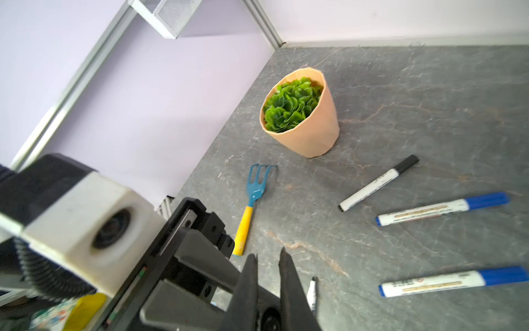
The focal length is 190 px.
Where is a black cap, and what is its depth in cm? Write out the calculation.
Location: (412, 159)
Opposite edges: (397, 170), (416, 157)
Apparent size = sqrt((416 - 397)^2 + (170 - 157)^2) = 23 px
True size ≈ 3.3 cm
Depth = focal length * true size / apparent size = 190 * 3.3 / 23 = 27.3 cm
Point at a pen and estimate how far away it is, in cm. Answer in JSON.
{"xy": [392, 174], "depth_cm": 28.7}
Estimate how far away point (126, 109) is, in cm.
56.7
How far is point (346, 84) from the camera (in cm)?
43.1
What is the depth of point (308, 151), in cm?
37.0
